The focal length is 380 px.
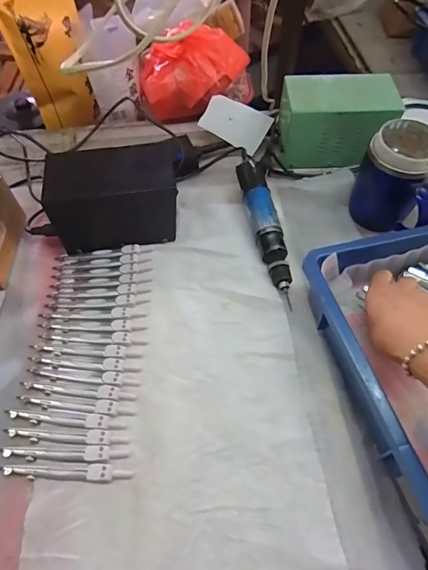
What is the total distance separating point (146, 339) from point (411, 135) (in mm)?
407

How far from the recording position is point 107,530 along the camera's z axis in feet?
1.121

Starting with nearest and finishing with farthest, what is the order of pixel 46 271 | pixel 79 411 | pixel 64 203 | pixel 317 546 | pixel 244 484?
pixel 317 546
pixel 244 484
pixel 79 411
pixel 64 203
pixel 46 271

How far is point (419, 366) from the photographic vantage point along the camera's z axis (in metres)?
0.316

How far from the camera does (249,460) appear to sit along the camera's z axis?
37.8cm

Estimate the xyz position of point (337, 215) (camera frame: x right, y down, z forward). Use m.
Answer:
(0.181, -0.102, 0.564)

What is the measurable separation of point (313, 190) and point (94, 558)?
51.4 centimetres

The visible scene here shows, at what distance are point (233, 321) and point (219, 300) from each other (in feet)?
0.117

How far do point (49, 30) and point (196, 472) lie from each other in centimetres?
67.9

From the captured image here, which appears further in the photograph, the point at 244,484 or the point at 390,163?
the point at 390,163

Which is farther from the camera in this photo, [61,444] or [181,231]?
[181,231]

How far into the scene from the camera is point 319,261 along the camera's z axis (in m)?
0.430

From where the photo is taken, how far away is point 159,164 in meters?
0.483

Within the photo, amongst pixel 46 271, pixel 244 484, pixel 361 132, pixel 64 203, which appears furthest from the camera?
pixel 361 132

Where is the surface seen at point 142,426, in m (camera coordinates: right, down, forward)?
(-0.074, 0.146, 0.397)

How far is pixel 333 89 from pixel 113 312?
0.445 m

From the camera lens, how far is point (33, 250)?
52.7 centimetres

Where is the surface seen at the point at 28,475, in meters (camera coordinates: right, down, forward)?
(-0.182, 0.187, 0.376)

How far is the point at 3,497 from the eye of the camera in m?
0.364

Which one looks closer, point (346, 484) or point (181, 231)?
point (346, 484)

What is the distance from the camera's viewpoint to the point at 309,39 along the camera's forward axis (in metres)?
1.340

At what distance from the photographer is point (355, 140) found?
0.589 m

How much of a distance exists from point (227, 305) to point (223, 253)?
8.2 cm
